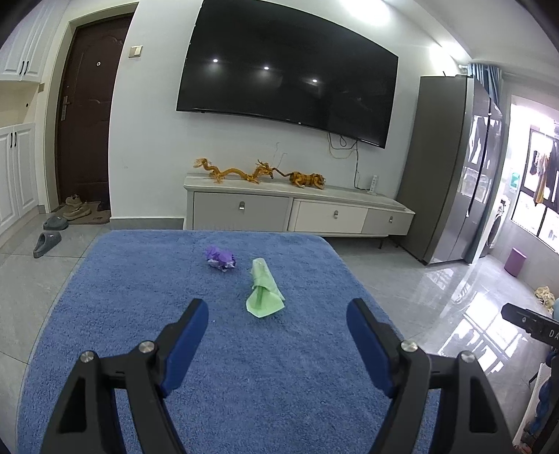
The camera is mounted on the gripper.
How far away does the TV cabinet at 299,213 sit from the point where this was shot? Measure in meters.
It's roughly 1.422 meters from the lens.
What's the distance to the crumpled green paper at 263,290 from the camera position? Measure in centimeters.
The crumpled green paper at 263,290 sits about 33.5 centimeters away.
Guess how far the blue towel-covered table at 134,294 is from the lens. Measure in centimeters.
Depth: 30.5 centimeters.
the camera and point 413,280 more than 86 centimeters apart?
Yes.
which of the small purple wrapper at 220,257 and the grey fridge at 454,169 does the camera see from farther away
The grey fridge is further away.
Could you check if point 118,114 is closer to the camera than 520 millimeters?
No.
